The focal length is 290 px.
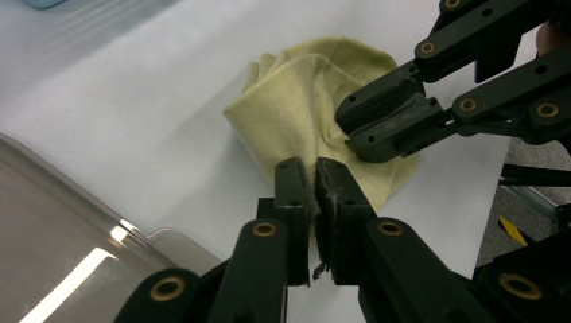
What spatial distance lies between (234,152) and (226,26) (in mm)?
83

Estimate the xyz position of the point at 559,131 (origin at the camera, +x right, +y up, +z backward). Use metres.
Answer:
(0.089, 0.010, -0.095)

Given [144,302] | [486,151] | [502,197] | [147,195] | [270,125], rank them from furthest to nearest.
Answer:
[502,197], [486,151], [147,195], [270,125], [144,302]

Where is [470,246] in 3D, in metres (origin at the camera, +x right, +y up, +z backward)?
(0.098, -0.045, -0.154)

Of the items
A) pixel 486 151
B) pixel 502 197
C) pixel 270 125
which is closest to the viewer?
pixel 270 125

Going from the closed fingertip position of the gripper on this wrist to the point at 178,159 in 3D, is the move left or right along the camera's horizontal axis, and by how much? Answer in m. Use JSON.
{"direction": "left", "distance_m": 0.057}

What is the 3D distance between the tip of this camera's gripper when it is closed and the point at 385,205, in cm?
5.7

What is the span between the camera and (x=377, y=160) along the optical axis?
12.0 cm

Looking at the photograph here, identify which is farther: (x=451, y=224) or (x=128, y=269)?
(x=451, y=224)

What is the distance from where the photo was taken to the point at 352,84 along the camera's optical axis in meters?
0.13

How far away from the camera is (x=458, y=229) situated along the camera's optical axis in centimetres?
15.6

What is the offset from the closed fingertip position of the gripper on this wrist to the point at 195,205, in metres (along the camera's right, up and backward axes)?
(-0.047, -0.011, -0.009)

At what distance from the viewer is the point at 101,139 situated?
0.12 m

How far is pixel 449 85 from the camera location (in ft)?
0.68

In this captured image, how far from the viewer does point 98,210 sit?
111 millimetres

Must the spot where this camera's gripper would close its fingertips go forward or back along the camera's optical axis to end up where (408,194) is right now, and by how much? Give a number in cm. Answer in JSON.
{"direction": "forward", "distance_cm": 4.3}

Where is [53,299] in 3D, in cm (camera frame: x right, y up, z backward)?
(-7.7, -4.6, -9.6)

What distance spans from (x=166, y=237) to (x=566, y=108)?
0.470 ft

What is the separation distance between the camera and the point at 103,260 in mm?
105

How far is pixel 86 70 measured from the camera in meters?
0.13

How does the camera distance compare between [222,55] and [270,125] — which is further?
[222,55]

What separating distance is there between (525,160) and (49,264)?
1.58 meters

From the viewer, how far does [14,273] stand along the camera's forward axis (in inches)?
3.79

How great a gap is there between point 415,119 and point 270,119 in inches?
2.35

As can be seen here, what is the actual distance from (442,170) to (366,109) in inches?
3.24

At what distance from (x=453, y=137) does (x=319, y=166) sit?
0.14 m

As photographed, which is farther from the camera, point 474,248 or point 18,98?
point 474,248
